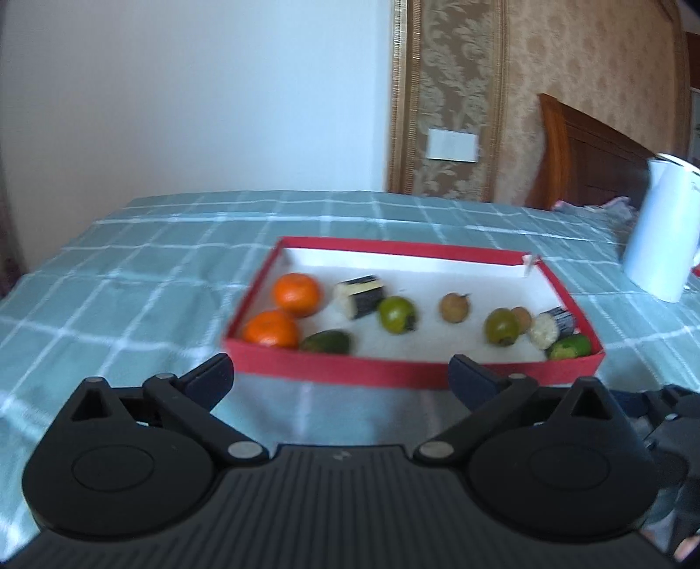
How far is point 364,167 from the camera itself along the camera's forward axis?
0.93m

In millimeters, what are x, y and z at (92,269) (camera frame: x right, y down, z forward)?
(-343, -9, 354)

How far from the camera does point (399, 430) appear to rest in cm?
19.5

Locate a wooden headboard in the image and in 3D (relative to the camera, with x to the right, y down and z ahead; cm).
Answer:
(586, 154), at (98.8, -49.2, 96.7)

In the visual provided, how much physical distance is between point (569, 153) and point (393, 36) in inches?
30.41

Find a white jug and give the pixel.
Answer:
(661,226)

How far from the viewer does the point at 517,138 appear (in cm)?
97.0

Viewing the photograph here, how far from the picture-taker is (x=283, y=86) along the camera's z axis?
2.476ft

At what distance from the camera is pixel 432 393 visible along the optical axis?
0.22 metres

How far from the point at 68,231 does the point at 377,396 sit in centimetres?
104.3

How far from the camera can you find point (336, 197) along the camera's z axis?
24.94 inches

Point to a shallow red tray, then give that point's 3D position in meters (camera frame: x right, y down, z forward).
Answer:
(332, 365), at (-0.006, 0.060, 0.215)

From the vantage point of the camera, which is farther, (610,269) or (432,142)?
(432,142)

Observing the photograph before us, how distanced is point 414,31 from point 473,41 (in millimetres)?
207

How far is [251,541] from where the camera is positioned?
3.5 centimetres

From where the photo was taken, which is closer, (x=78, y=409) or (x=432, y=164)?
(x=78, y=409)

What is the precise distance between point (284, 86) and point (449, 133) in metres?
0.48

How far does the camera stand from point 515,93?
2.896 ft

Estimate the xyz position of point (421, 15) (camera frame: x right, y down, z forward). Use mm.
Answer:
(216, -706, 652)

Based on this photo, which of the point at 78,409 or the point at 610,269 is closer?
the point at 78,409
